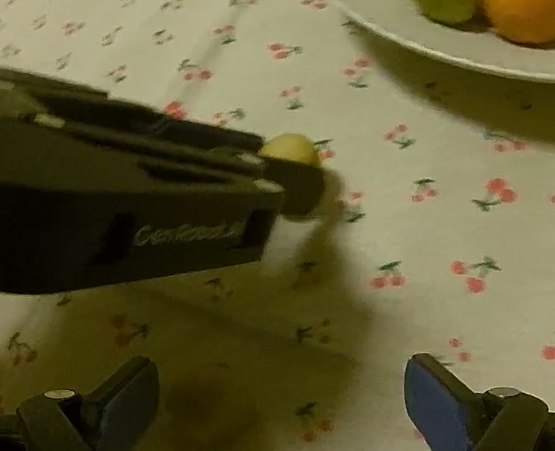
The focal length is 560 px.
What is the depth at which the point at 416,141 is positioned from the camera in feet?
0.75

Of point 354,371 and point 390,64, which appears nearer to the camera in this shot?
point 354,371

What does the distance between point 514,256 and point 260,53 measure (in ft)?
0.52

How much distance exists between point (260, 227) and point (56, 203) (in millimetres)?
54

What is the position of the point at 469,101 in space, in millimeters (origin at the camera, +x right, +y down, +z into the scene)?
(85, -55, 235)

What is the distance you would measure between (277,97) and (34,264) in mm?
186

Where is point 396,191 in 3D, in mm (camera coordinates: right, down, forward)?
(46, -13, 217)

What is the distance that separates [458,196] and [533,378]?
3.01 inches

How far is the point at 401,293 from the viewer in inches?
7.58

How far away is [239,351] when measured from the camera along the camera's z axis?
0.19m

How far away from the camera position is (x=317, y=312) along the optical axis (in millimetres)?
194

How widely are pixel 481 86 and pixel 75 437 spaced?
22.6 centimetres

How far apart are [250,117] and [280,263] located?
78 millimetres

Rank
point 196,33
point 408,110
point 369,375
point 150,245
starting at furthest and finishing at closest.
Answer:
1. point 196,33
2. point 408,110
3. point 369,375
4. point 150,245

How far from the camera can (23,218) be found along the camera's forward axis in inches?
3.24

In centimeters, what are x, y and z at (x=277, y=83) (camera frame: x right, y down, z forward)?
(0.0, -6.7, 26.0)

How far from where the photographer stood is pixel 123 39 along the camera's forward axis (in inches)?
11.89

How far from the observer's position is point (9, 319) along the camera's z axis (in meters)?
0.21

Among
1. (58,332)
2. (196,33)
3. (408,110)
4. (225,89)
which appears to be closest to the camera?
(58,332)

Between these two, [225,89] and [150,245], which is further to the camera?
[225,89]

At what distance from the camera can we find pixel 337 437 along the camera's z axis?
0.17m

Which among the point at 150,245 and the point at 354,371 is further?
the point at 354,371

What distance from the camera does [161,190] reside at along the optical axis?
0.325 feet
